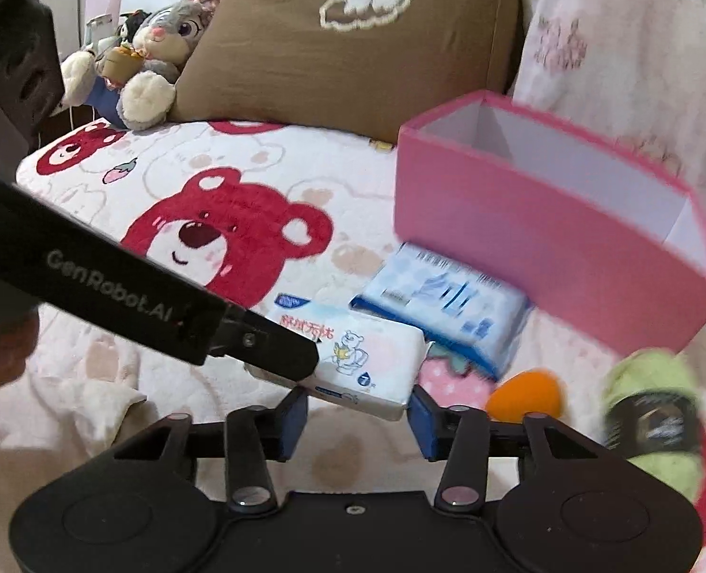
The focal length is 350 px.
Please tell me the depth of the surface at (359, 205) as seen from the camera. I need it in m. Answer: 0.37 metres
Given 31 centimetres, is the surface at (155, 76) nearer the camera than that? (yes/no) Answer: no
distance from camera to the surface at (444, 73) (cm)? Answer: 37 centimetres
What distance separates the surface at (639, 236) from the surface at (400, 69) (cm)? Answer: 35 centimetres
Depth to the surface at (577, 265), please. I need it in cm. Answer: 22 centimetres
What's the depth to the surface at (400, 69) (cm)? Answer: 40 centimetres
